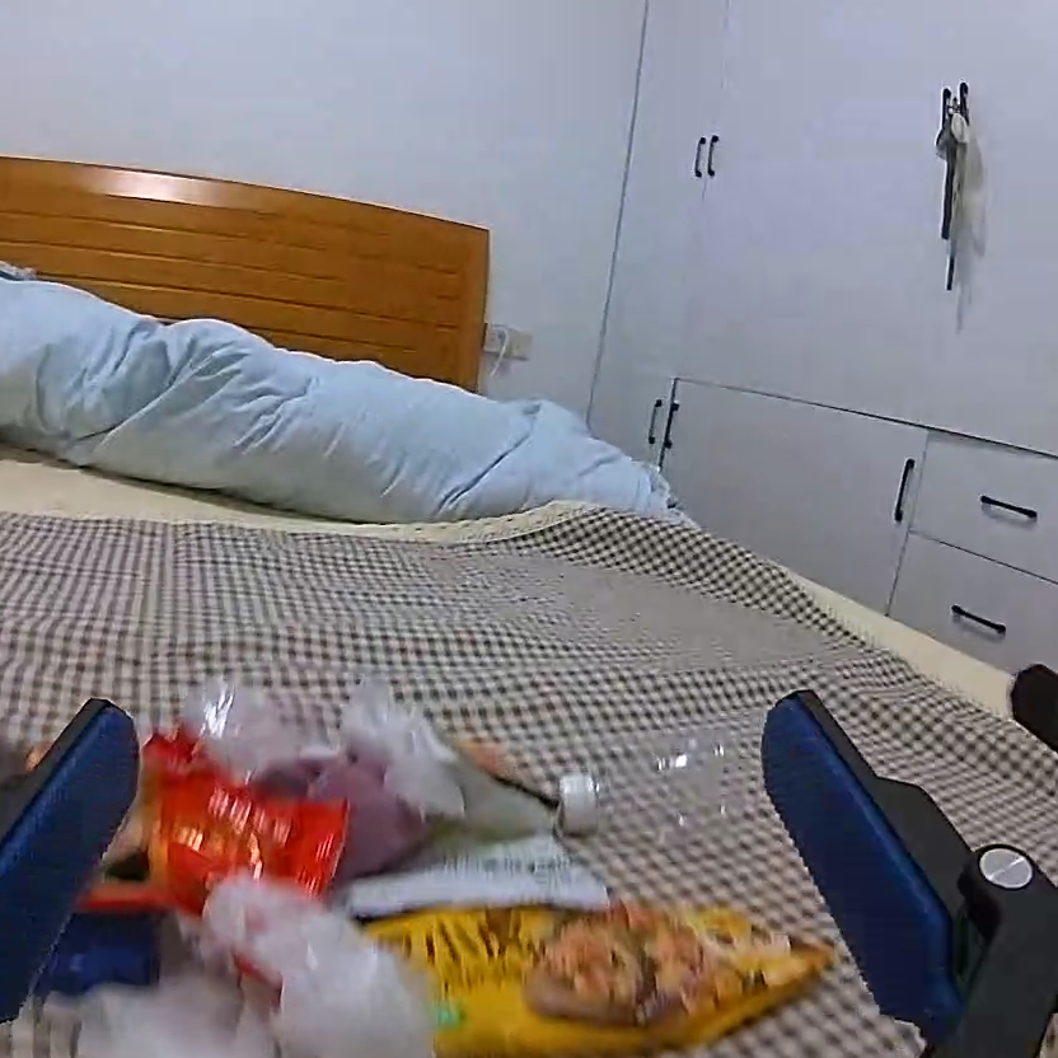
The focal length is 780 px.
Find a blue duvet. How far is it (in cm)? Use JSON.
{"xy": [204, 421], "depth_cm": 98.3}
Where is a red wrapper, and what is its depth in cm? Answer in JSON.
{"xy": [242, 828], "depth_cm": 25.2}
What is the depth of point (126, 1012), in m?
0.187
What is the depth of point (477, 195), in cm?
222.9
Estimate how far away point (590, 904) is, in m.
0.276
